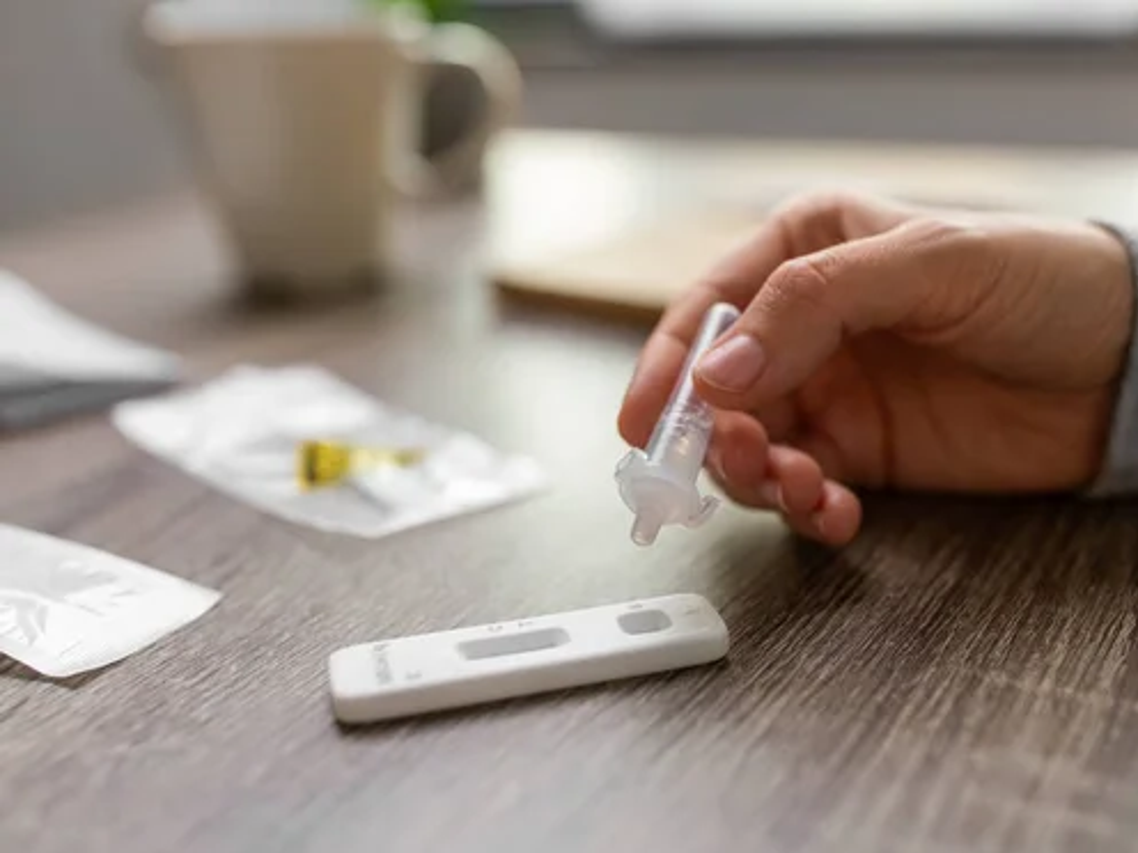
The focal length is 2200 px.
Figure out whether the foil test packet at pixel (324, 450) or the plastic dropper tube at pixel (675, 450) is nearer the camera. The plastic dropper tube, I think.
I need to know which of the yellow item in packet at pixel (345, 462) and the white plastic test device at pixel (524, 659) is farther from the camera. The yellow item in packet sits farther back.
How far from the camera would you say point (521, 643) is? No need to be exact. It's roughly 37 centimeters from the lens.
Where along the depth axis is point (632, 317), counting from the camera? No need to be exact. Estimated at 57 centimeters.
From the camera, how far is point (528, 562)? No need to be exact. The depth is 42 centimeters.
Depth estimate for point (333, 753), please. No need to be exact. Roughly 35 centimeters.
